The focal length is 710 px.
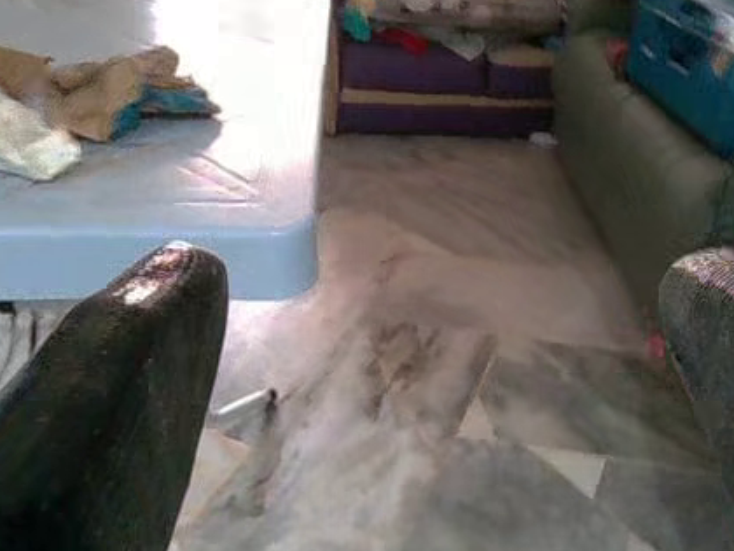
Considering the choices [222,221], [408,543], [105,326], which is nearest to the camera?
[105,326]

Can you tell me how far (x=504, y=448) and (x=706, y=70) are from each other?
2.588 feet

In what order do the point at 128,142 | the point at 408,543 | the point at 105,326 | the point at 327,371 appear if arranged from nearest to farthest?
the point at 105,326
the point at 128,142
the point at 408,543
the point at 327,371

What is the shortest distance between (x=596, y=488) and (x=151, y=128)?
3.194 ft

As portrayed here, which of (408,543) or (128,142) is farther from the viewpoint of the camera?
(408,543)

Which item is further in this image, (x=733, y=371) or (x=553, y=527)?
(x=553, y=527)

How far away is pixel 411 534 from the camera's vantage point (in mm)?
1094

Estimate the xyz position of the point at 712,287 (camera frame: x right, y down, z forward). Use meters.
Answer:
(0.043, 0.001, 0.089)

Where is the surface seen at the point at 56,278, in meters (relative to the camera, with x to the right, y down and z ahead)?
(-0.153, 0.001, 0.356)

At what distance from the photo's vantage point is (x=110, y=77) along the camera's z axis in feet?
1.514

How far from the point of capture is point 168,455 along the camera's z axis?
8.0 cm

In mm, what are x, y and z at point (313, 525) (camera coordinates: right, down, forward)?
(-80, 375, 1102)

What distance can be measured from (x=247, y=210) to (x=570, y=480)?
97.9cm

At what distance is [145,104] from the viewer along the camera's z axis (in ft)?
1.573

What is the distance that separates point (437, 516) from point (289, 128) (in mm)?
809

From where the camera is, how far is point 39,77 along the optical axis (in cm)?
52.9

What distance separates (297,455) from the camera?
1.219 meters

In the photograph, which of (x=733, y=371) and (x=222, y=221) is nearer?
(x=733, y=371)

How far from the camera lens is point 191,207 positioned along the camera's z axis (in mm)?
377

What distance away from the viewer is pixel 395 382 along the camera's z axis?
1.380 metres

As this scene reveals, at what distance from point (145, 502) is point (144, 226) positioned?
299 millimetres

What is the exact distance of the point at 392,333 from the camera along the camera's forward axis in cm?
150.6

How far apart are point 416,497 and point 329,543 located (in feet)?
0.518
